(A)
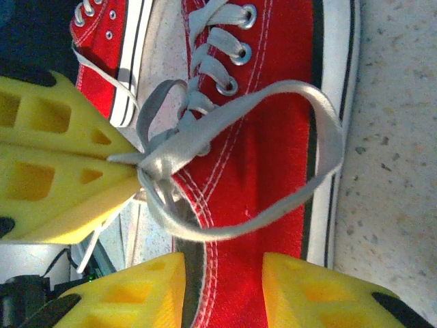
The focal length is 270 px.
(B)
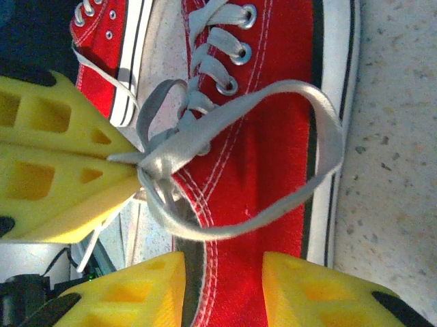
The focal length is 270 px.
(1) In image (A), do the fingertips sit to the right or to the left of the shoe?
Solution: Right.
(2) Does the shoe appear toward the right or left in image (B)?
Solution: Left.
